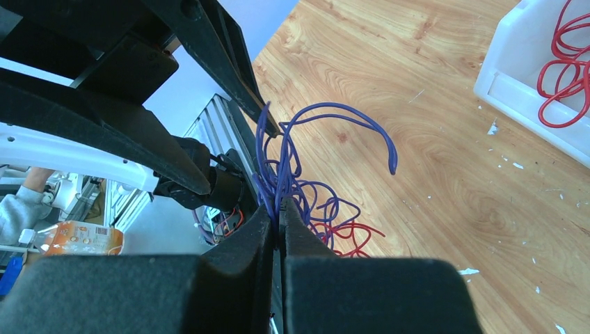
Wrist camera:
distance from camera to the spot at (361,94)? Give it in cm. Digits only.
=> 40.9
Distance of the spot at (544,71) from the lens? Give it in cm. Digits only.
=> 21.7
Tell me the distance from the viewpoint to the spot at (352,95). Give it in cm. Digits only.
=> 41.9
